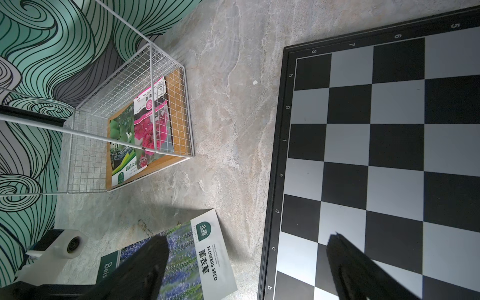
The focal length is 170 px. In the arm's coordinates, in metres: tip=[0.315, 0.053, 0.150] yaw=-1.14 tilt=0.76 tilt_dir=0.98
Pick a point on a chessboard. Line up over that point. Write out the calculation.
Chessboard: pixel (375, 173)
Where the gripper would land: (288, 210)
Error right in the image ≈ 0.085 m
Error up in the image ≈ 0.040 m
Image right, in the arm's axes = (cos(yaw), sin(yaw)) = (cos(-1.14), sin(-1.14)) = (0.418, -0.909)
Image up, in the arm's axes = (-sin(yaw), cos(yaw)) = (0.909, 0.418)
Move = error right × image right + error up × image up = 0.085 × (0.418, -0.909) + 0.040 × (0.909, 0.418) = (0.072, -0.061) m
Target = tip + move = (0.315, 0.053) + (0.072, -0.061) = (0.387, -0.008) m
Length of the move = √(0.072² + (-0.061)²) = 0.094 m
Lined up already (within 0.02 m)? 0.094 ≥ 0.02, so no
